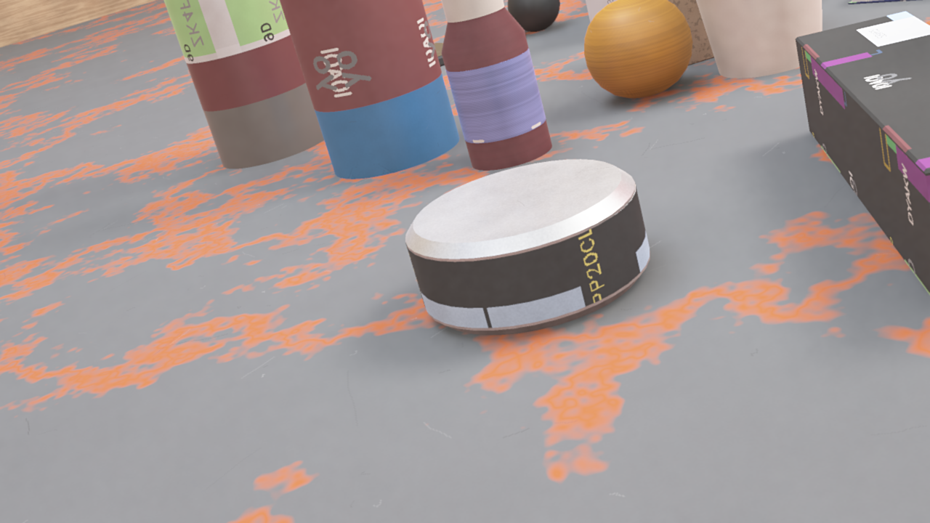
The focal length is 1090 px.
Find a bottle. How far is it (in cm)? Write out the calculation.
Location: (493, 85)
Opposite edges: (451, 90), (533, 69)
Size in the image = √((533 − 451)² + (90 − 69)²) = 85 px
Actual size ≈ 4.3 cm
Depth = focal length × actual size ÷ size in the image = 1090 × 4.3 ÷ 85 = 55.1 cm
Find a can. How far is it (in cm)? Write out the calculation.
Location: (529, 247)
Opposite edges: (416, 276), (642, 220)
Size in the image = √((642 − 416)² + (276 − 220)²) = 233 px
Actual size ≈ 8.1 cm
Depth = focal length × actual size ÷ size in the image = 1090 × 8.1 ÷ 233 = 37.9 cm
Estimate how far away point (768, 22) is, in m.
0.58
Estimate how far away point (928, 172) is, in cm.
29.5
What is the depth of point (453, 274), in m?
0.37
